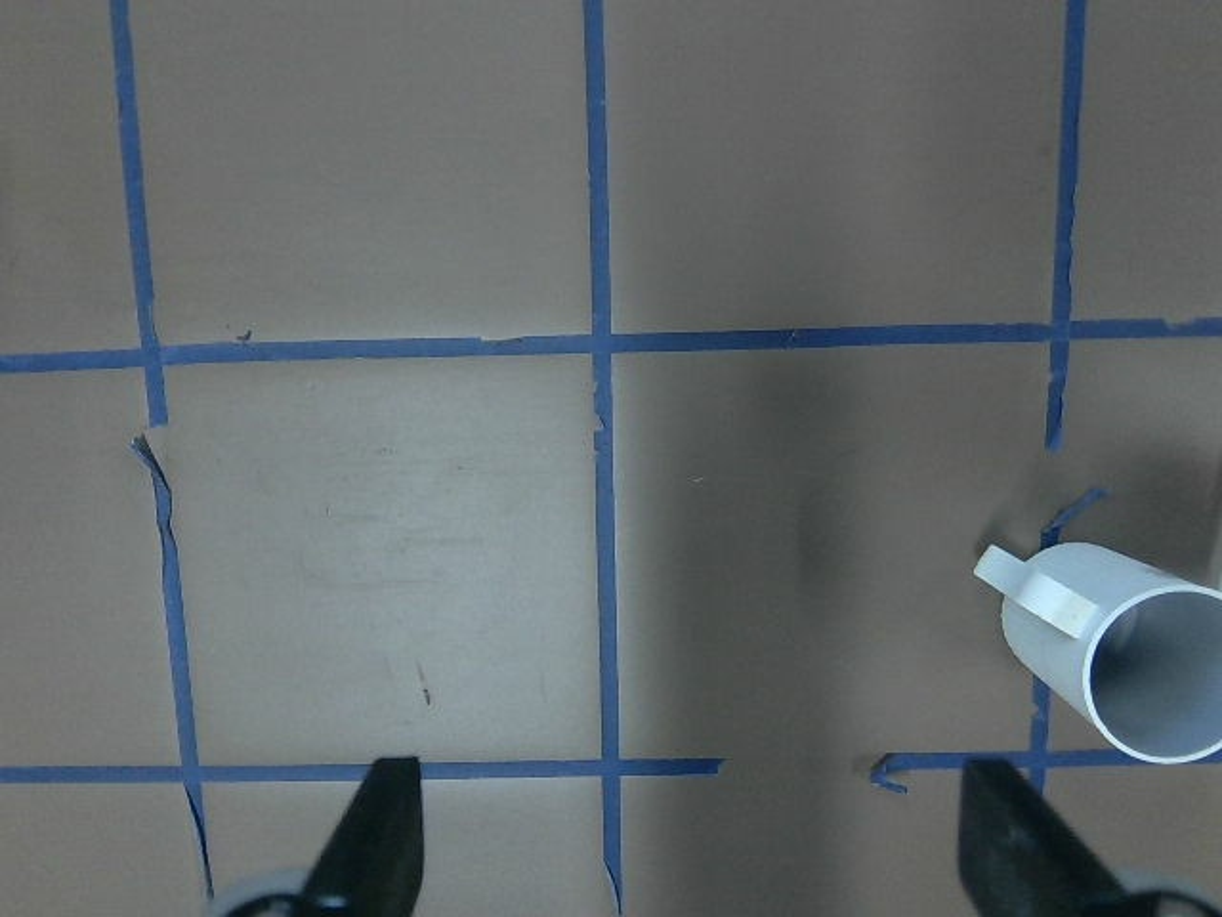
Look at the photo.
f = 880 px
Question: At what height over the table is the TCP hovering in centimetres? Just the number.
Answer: 31.9

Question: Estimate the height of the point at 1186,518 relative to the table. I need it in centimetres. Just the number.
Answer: 0.0

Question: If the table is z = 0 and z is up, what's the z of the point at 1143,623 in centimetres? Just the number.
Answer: 1.6

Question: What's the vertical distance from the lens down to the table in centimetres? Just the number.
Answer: 46.9

